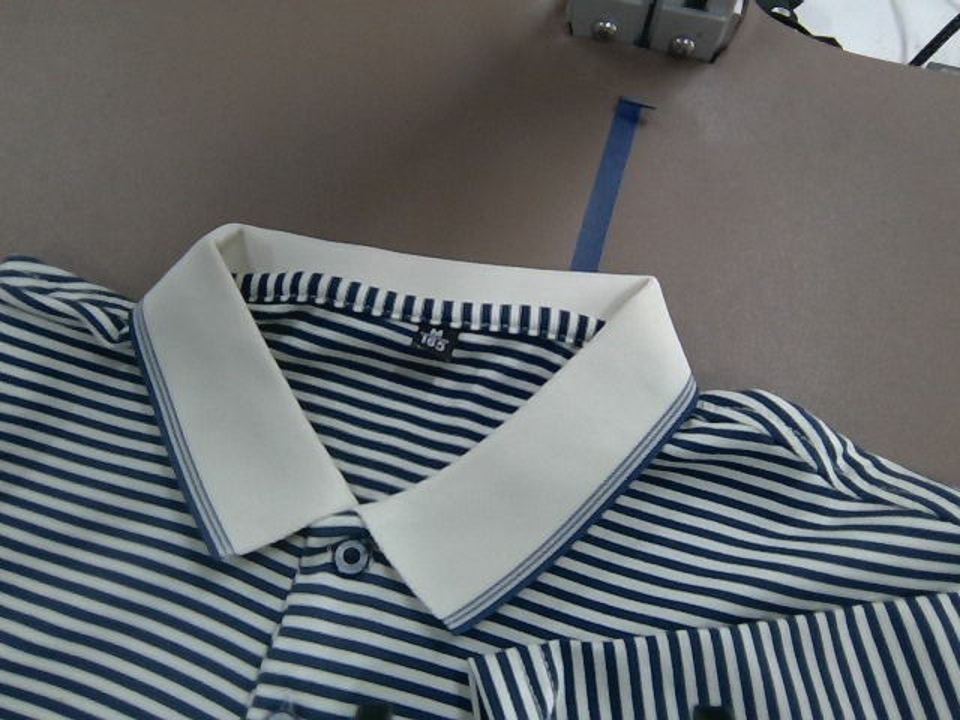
What is the true length of the collar near (468, 536), not its size in pixels?
1. 0.240 m
2. 0.160 m
2
Hey, how wide's the collar near (468, 536)?
1. 0.106 m
2. 0.057 m
3. 0.030 m
1
